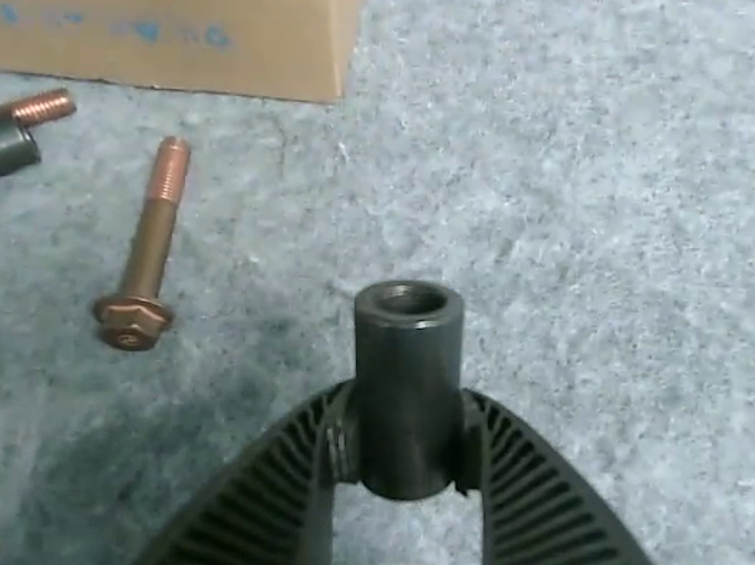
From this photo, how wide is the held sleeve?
about 0.7 inches
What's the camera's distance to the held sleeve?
about 4.3 inches
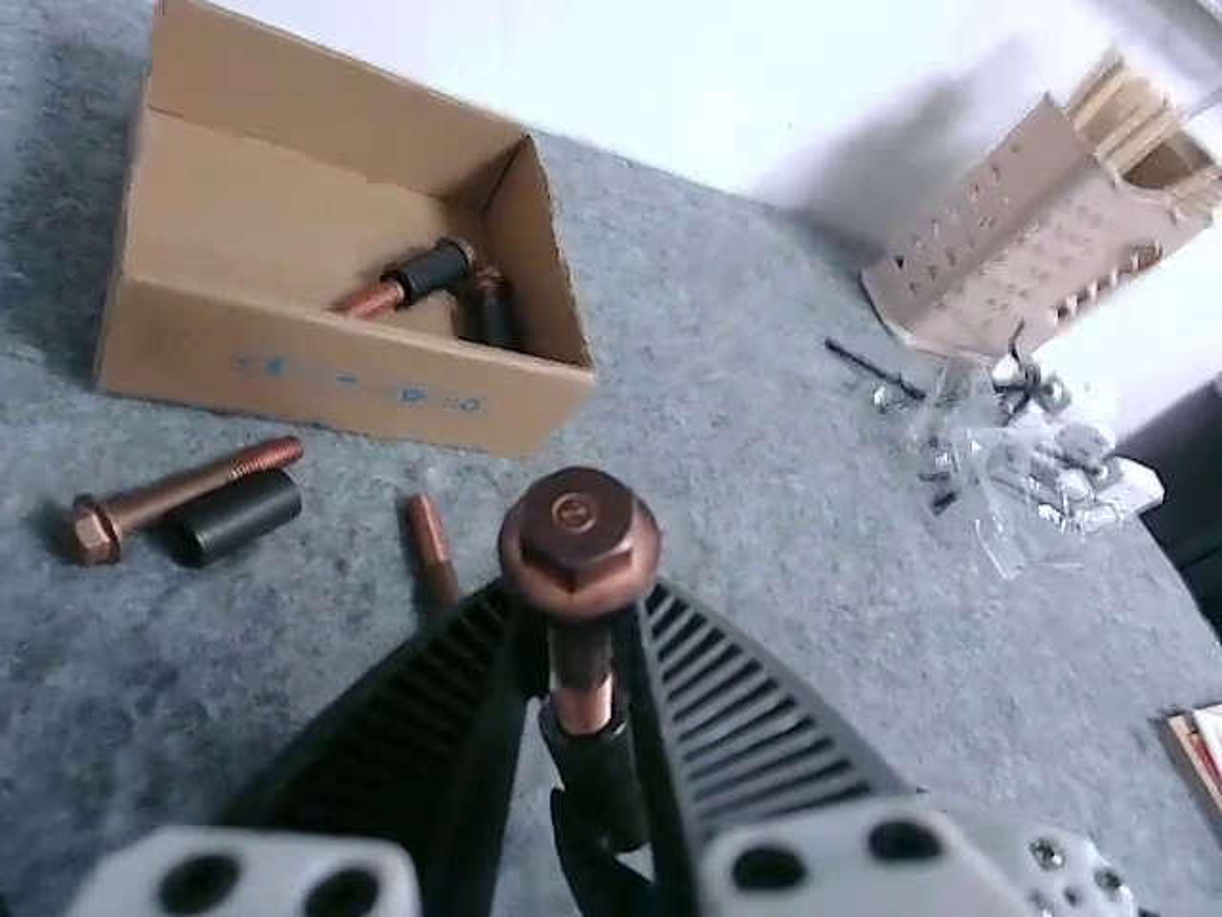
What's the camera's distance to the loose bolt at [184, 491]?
about 9.7 inches
